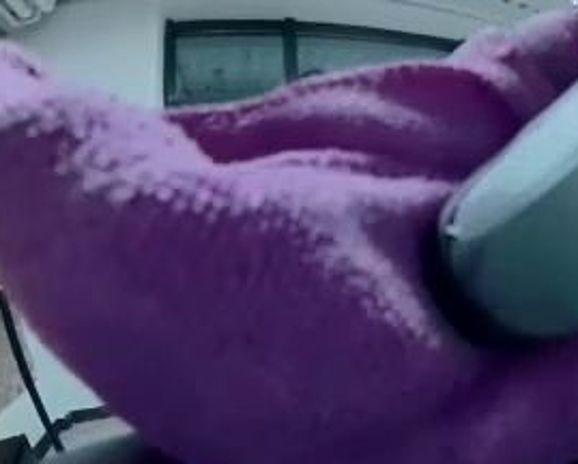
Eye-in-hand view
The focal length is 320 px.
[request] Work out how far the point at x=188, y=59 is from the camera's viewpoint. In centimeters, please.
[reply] 252.4 cm
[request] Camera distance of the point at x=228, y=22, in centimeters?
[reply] 249.4 cm
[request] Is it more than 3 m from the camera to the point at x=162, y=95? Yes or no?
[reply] No
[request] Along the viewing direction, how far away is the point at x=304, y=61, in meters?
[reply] 2.592 m
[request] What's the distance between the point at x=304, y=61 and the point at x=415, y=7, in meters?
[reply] 1.031 m
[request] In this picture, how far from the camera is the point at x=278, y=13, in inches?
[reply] 96.0 in
